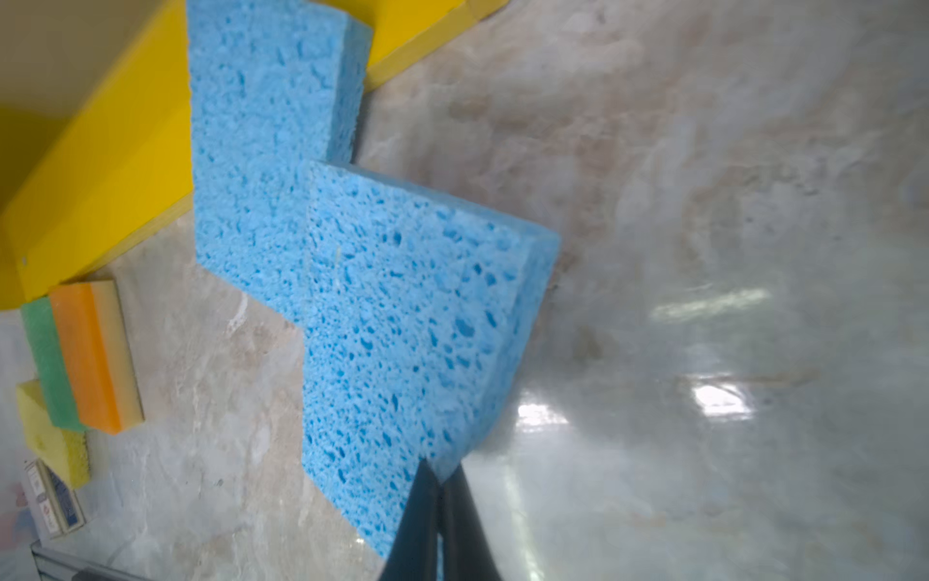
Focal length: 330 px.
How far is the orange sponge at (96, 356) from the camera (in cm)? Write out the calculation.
True span: about 11.5 cm
Edge pixels: (80, 283), (113, 433)
Span in pixels = sqrt((113 - 80)^2 + (433 - 283)^2) = 154 px
Distance from the camera = focal length * true span / span in pixels = 330 * 11.5 / 154 = 24.6 cm
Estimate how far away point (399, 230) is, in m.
0.09
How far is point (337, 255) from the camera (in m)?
0.10
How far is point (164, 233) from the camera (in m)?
0.22
